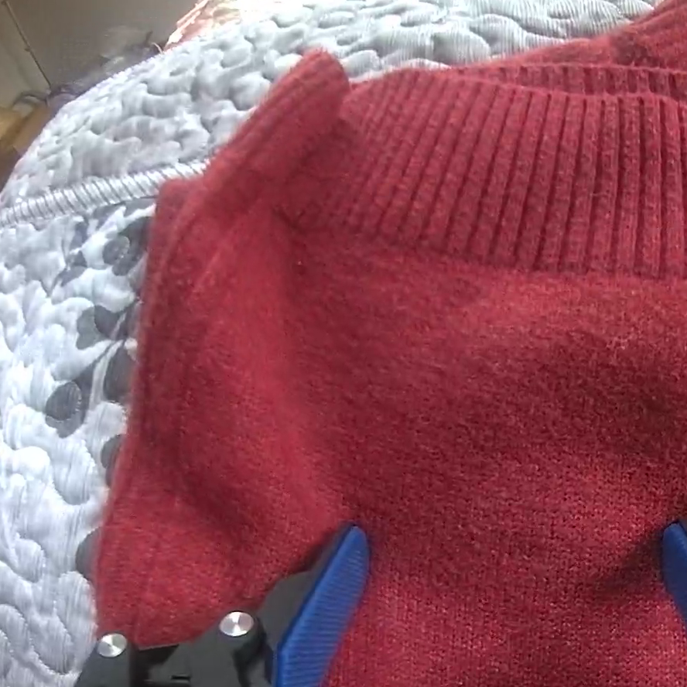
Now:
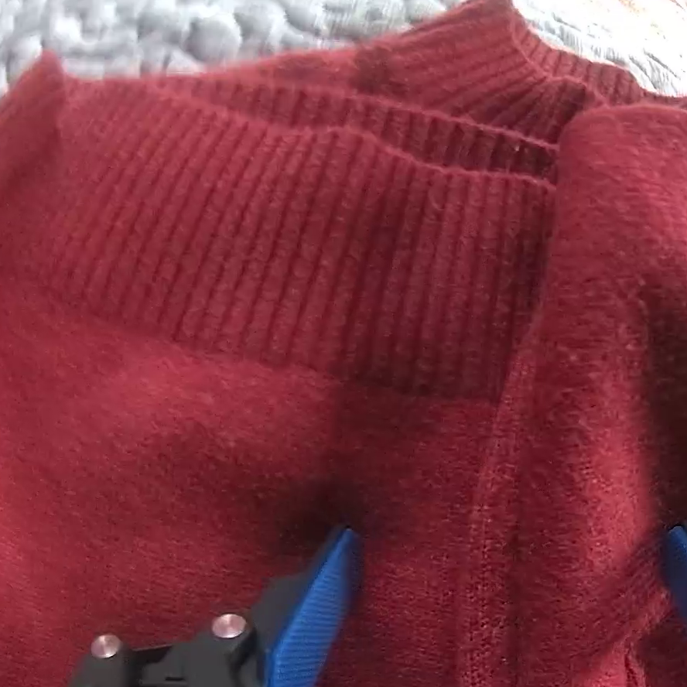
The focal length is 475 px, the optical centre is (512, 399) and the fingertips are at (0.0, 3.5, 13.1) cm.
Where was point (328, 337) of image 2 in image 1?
out of view
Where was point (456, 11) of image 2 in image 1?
out of view
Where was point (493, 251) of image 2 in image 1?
out of view
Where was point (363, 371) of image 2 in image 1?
out of view
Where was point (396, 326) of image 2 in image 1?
out of view
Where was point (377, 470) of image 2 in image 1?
out of view
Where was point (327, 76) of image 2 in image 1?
[593, 58]
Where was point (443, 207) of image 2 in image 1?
out of view
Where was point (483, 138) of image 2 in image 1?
out of view
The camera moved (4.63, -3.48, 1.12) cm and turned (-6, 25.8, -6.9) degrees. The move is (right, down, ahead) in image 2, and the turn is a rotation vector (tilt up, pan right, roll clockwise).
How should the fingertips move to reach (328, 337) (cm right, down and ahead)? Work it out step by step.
Match in image 1: out of view, so can't triangulate
Estimated depth ≈ 11.5 cm
Right of the camera ≈ -4.7 cm
Down from the camera ≈ -1.6 cm
From the fingertips = (right, down, depth) - fingertips = (-4.7, -1.6, 11.5) - (0.0, 3.5, 13.1) = (-4.7, -5.1, -1.6) cm
Between the fingers? no
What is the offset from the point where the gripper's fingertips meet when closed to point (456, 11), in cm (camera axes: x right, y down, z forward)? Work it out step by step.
Match in image 1: out of view, so can't triangulate
Estimated depth ≈ 13.0 cm
Right of the camera ≈ -2.0 cm
Down from the camera ≈ -14.2 cm
From the fingertips = (right, down, depth) - fingertips = (-2.0, -14.2, 13.0) - (0.0, 3.5, 13.1) = (-2.0, -17.7, -0.1) cm
Between the fingers? no
